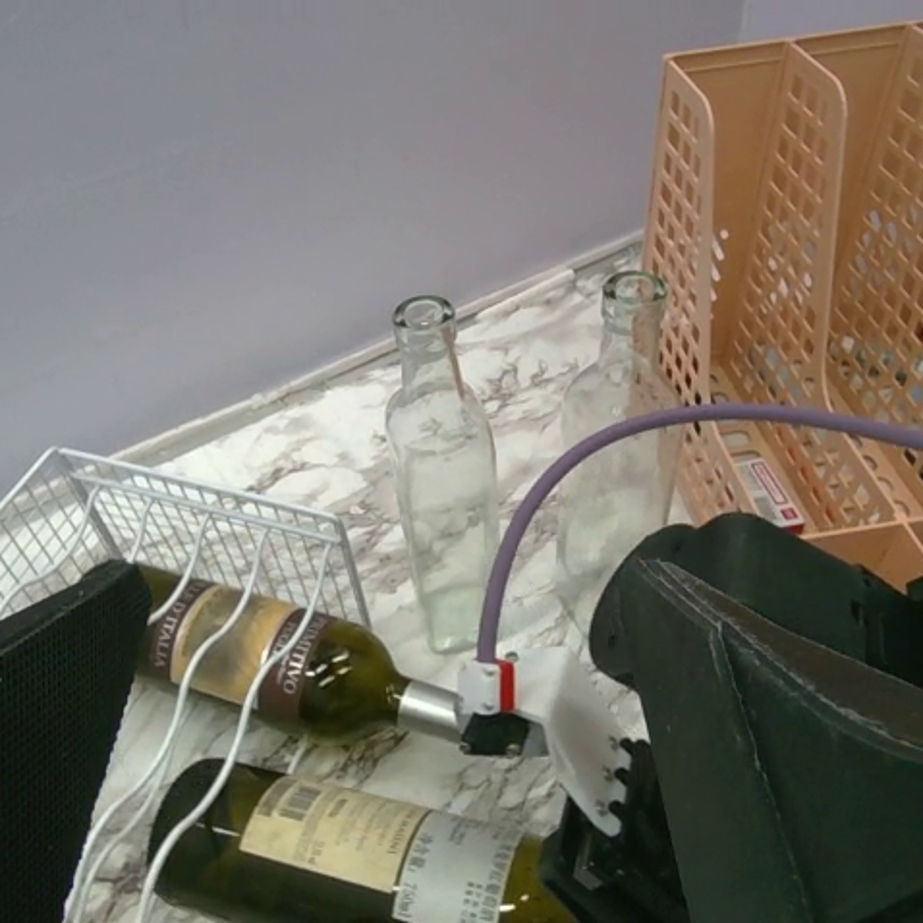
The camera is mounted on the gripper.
In this shot, the vertical image direction of the label with respect to the wine bottle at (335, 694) is down.
Sideways direction for the label to reach alignment with the gripper, in image terms: left.
Relative to the gripper, the wine bottle is on the left.
